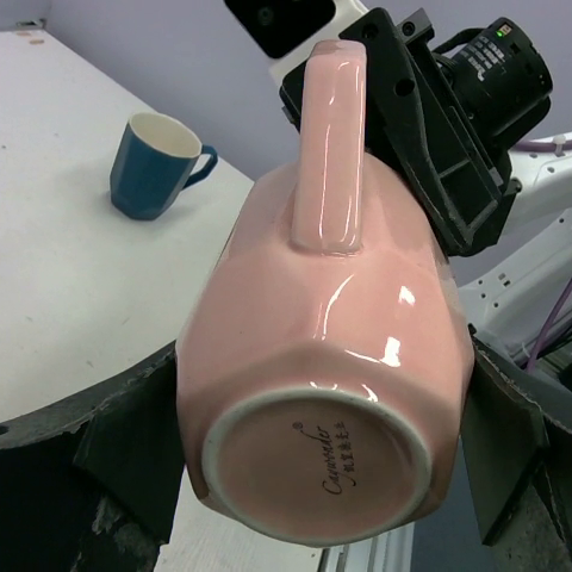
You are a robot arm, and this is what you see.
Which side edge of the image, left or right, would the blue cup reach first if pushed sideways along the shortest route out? left
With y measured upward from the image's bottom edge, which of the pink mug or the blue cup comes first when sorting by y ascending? the pink mug
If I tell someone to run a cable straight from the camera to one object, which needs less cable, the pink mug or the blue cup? the pink mug
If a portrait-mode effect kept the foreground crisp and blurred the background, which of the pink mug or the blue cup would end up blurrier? the blue cup
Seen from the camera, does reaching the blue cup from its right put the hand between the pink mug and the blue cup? yes
